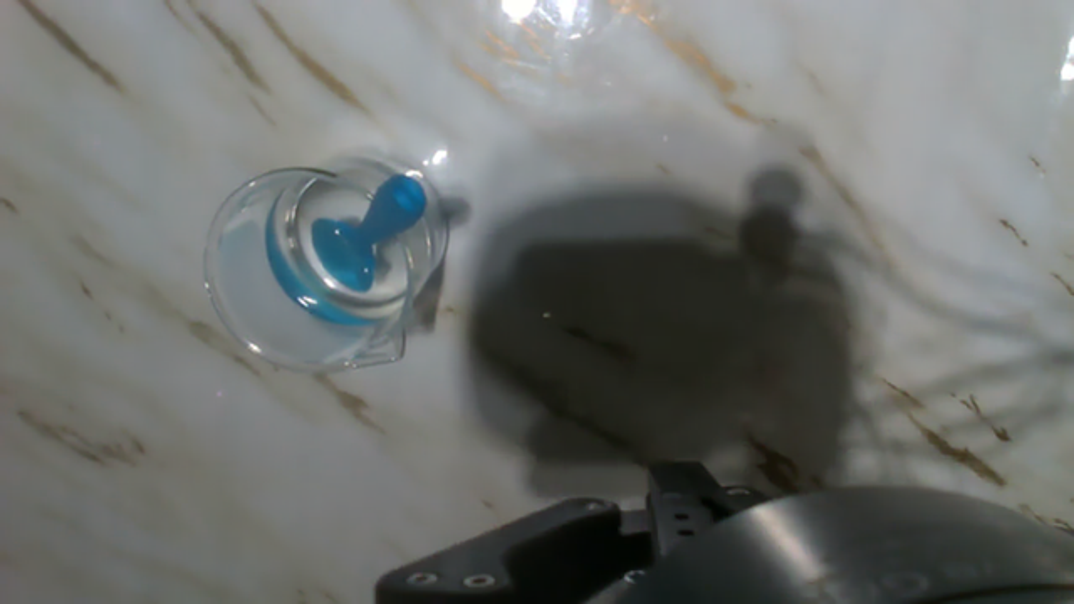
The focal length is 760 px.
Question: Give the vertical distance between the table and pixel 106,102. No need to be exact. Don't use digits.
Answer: zero millimetres

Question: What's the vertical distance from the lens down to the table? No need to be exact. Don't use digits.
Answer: four hundred four millimetres

